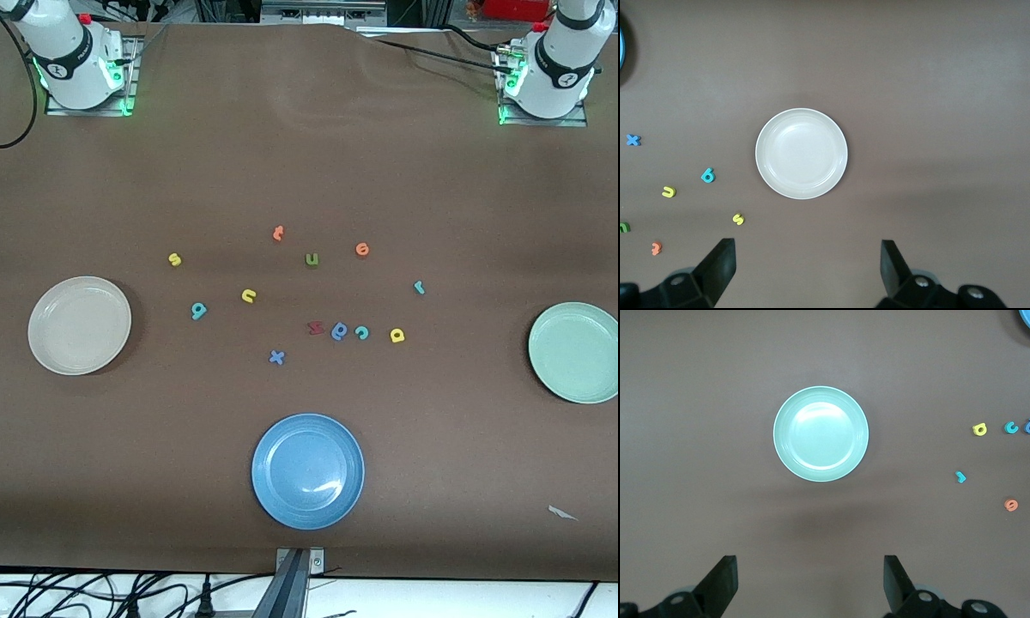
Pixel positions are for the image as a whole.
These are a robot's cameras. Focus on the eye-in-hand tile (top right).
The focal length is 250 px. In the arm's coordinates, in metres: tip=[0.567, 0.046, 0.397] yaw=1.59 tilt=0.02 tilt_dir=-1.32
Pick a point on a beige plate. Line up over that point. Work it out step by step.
Beige plate: at (800, 152)
Where the gripper would land: (822, 160)
Offset right in the image ~ -0.049 m
Offset up in the image ~ 0.018 m
Image right, in the arm's axes = (cos(yaw), sin(yaw)) = (cos(1.59), sin(1.59)) = (-0.019, 1.000)
Image up, in the arm's axes = (-sin(yaw), cos(yaw)) = (-1.000, -0.019)
Move = offset right * image right + offset up * image up = -0.049 * (-0.019, 1.000) + 0.018 * (-1.000, -0.019) = (-0.017, -0.049) m
Target = tip + move = (0.567, 0.046) + (-0.017, -0.049) = (0.550, -0.003) m
Length of the move = sqrt((-0.017)**2 + (-0.049)**2) = 0.052 m
Lined up before the move (within 0.02 m)? 0.052 >= 0.02, so no
